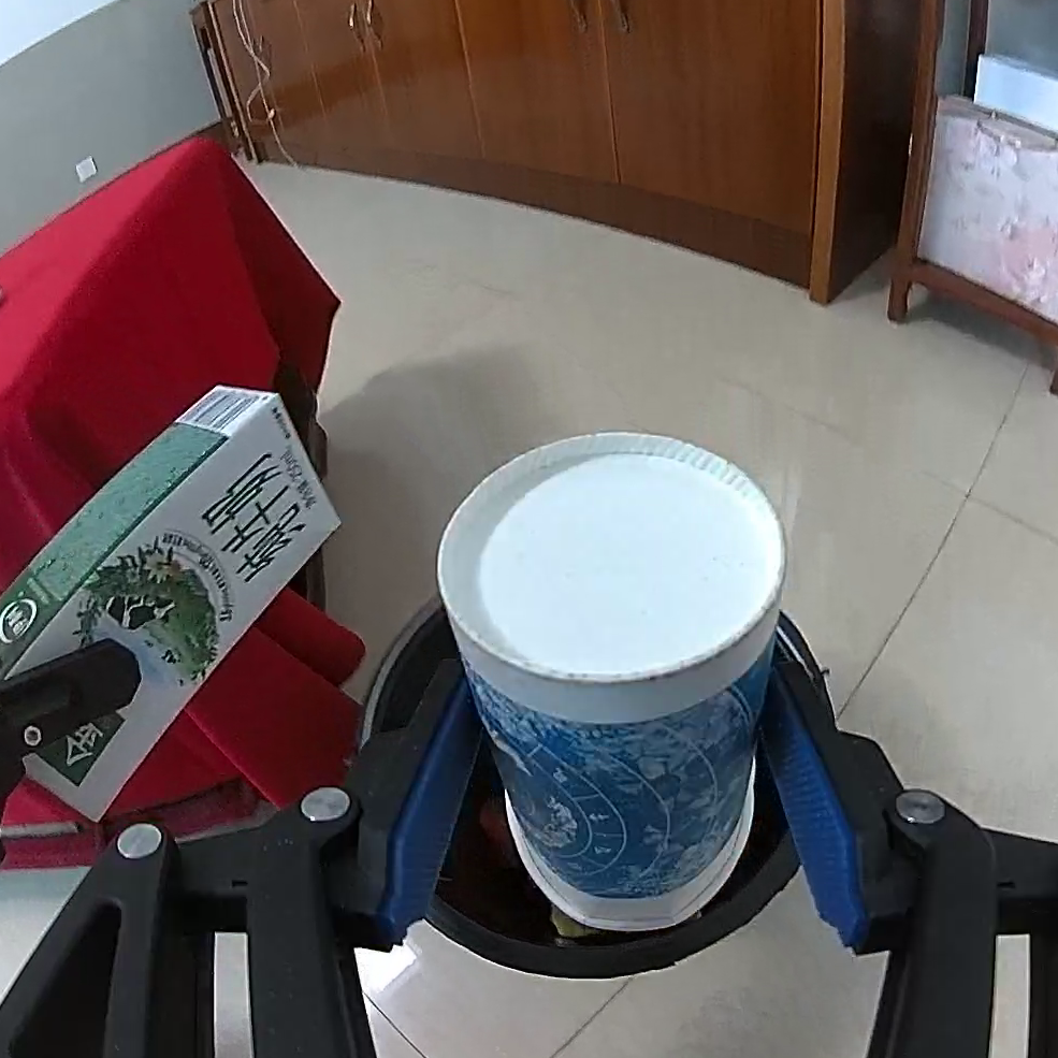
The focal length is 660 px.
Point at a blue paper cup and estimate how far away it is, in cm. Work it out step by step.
Location: (613, 574)
Opposite edges: (464, 662), (762, 699)
Size in the image = √((762 - 464)² + (699 - 662)²) = 300 px
Actual size ≈ 4.6 cm
Distance from the camera = focal length · actual size / size in the image = 660 · 4.6 / 300 = 10.1 cm
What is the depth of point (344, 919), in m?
0.061
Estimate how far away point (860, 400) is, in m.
0.815
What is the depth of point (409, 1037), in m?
0.381
